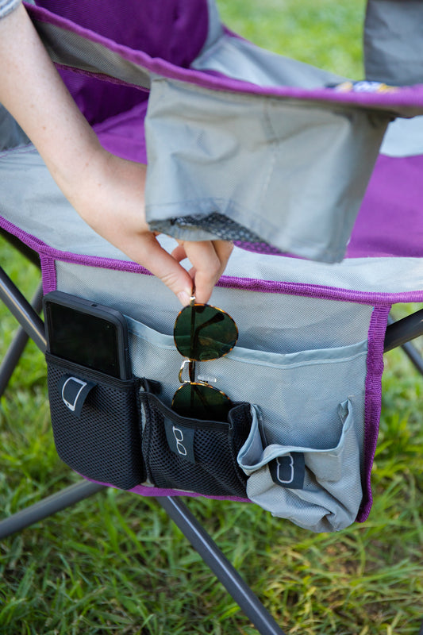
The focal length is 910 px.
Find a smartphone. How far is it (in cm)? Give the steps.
Position in the image: (86, 334)
Endpoints: (43, 300), (130, 367)
Size in pixels = √((130 - 43)² + (367 - 300)²) = 110 px
Real size ≈ 10.3 cm
Depth = focal length × real size / size in pixels = 910 × 10.3 / 110 = 85.2 cm
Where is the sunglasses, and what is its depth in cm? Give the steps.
Position in the image: (200, 347)
Endpoints: (200, 418), (203, 304)
Size in pixels = √((203 - 200)² + (418 - 304)²) = 114 px
Real size ≈ 10.1 cm
Depth = focal length × real size / size in pixels = 910 × 10.1 / 114 = 80.6 cm
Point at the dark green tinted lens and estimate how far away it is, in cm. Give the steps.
Position in the image: (204, 332)
Endpoints: (174, 329), (237, 336)
Size in pixels = √((237 - 174)² + (336 - 329)²) = 63 px
Real size ≈ 5.6 cm
Depth = focal length × real size / size in pixels = 910 × 5.6 / 63 = 80.9 cm
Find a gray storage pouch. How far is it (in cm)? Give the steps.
Position in the image: (306, 478)
Endpoints: (240, 465), (360, 484)
Size in pixels = √((360 - 240)² + (484 - 465)²) = 121 px
Real size ≈ 10.8 cm
Depth = focal length × real size / size in pixels = 910 × 10.8 / 121 = 81.2 cm
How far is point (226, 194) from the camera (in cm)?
67.3
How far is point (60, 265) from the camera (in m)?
0.860
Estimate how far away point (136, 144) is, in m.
1.093
